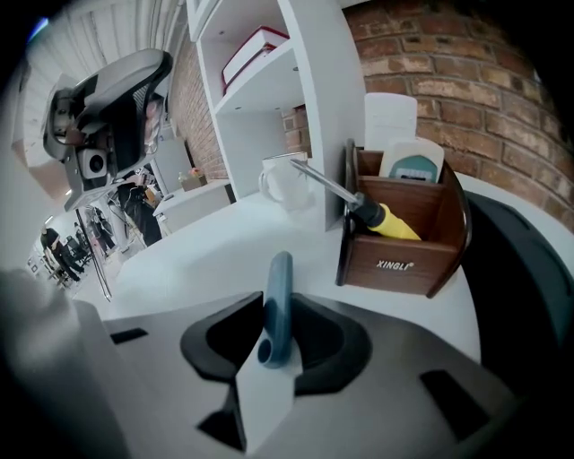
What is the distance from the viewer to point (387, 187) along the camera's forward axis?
9.6 cm

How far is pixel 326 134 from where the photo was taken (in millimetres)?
132

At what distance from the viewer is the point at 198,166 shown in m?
1.740

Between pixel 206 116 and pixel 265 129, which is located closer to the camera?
pixel 265 129

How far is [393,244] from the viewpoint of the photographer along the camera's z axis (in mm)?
77

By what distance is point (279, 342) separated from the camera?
0.078m

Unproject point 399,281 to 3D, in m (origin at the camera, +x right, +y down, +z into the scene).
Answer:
(0.102, 0.045, 0.087)

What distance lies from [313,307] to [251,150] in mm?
397

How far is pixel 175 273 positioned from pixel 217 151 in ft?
3.951

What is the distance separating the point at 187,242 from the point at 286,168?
0.235m

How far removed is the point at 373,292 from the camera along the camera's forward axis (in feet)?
0.340

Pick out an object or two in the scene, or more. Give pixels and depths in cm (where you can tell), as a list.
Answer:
- white mug [285, 184]: 20.7 cm
- brown wooden box [404, 244]: 7.3 cm
- yellow-handled screwdriver [391, 220]: 7.6 cm
- blue pen [278, 288]

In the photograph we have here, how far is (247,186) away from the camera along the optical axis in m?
0.381

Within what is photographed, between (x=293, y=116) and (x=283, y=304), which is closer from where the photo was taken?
(x=283, y=304)

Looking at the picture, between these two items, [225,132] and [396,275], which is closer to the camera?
[396,275]

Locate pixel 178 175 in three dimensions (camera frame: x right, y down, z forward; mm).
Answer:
(-1540, -818, 1729)

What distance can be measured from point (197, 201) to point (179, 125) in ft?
6.769

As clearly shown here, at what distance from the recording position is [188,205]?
0.808m
